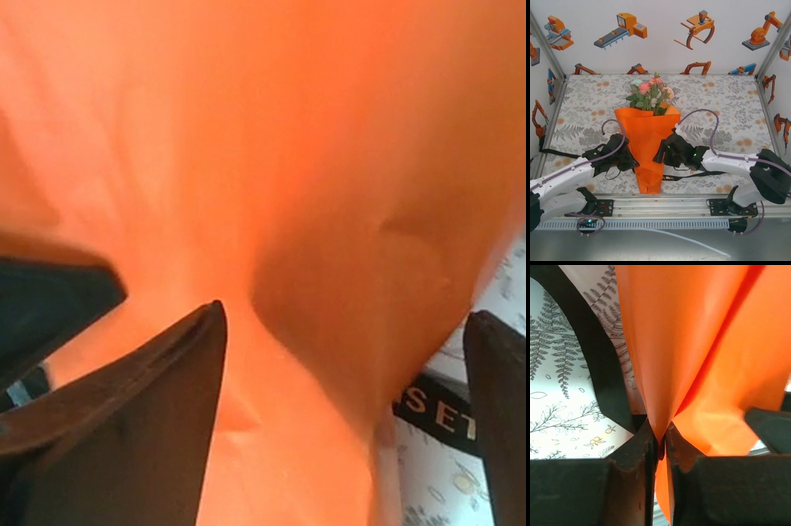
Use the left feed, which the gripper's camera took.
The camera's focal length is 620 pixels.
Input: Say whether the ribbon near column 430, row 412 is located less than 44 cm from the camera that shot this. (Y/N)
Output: Y
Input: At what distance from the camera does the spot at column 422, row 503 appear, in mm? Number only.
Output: 226
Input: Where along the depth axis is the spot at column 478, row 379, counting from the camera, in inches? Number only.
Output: 5.2
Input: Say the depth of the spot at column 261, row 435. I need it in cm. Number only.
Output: 18.6
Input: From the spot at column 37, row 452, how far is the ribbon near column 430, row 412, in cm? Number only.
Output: 16.4
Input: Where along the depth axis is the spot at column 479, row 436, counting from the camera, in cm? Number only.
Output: 13.2
